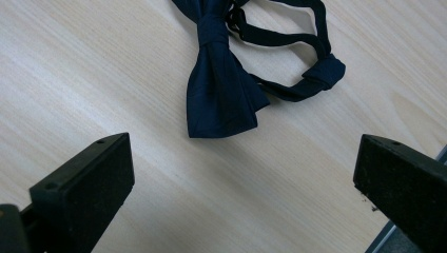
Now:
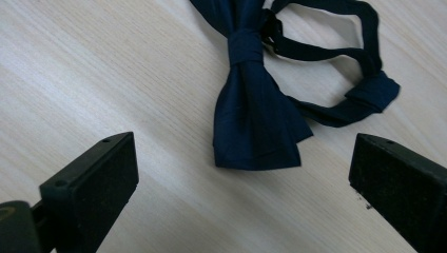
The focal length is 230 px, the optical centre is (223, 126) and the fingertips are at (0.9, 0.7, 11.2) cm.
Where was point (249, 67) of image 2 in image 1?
[214, 47]
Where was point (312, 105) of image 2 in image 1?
[274, 84]
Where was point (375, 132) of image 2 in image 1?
[331, 109]
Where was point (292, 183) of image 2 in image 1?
[259, 155]
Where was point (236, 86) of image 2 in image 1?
[205, 65]
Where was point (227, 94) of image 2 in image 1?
[197, 71]
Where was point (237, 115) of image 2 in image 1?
[206, 90]
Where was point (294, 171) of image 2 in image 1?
[261, 144]
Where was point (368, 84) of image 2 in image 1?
[320, 64]
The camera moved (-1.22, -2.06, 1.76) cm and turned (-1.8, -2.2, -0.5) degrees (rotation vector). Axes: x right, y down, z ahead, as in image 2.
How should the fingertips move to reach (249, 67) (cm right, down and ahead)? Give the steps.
In image 1: (214, 47)
Lens distortion: small
Without the rotation = (214, 47) rotated by (1.8, 2.2, 0.5) degrees = (224, 39)
Disparity in y = 39 - 67 = -28 px
Pixels from centre = 39 - 126 = -87 px
Depth = (focal length * move down - pixels from centre * move ahead) / disparity = (230 * (-2.06) - (-87) * 1.76) / (-28) = (-473.8 - (-153.12)) / (-28) = -320.68 / (-28) = 11.5 cm
Right of the camera = (x - centre x) * depth / focal length = (249 - 223) * 11.5 / 230 = 1.3 cm
Down from the camera = (y - centre y) * depth / focal length = (67 - 126) * 11.5 / 230 = -3.0 cm
Offset = (right, down, depth) - fingertips = (1.3, -3.0, 11.5) - (0.9, 0.7, 11.2) = (0.4, -3.7, 0.3) cm
Between the fingers? no
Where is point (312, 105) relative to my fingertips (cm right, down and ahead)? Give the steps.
In image 1: (274, 84)
Lens distortion: small
Without the rotation = (274, 84) rotated by (1.8, 2.2, 0.5) degrees = (284, 77)
Disparity in x = 284 - 312 = -28 px
Pixels from centre = 284 - 223 = 61 px
Depth = (focal length * move right - pixels from centre * move ahead) / disparity = (230 * (-1.22) - 61 * 1.76) / (-28) = (-280.6 - 107.36) / (-28) = -387.96 / (-28) = 13.9 cm
Right of the camera = (x - centre x) * depth / focal length = (312 - 223) * 13.9 / 230 = 5.4 cm
Down from the camera = (y - centre y) * depth / focal length = (105 - 126) * 13.9 / 230 = -1.3 cm
Offset = (right, down, depth) - fingertips = (5.4, -1.3, 13.9) - (0.9, 0.7, 11.2) = (4.5, -2.0, 2.7) cm
Between the fingers? no
